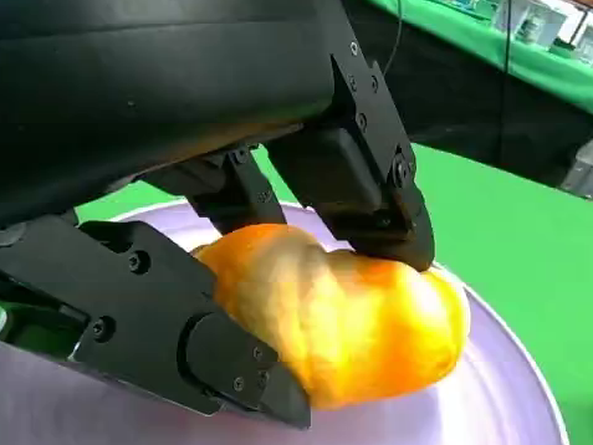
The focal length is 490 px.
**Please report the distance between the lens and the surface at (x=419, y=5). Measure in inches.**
29.0 inches

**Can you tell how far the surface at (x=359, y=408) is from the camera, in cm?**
18.2 centimeters

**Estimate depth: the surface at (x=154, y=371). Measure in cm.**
9.0 centimeters

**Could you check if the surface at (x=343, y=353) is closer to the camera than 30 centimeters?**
yes

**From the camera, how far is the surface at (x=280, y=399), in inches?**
4.7 inches

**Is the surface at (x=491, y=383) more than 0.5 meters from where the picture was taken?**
no

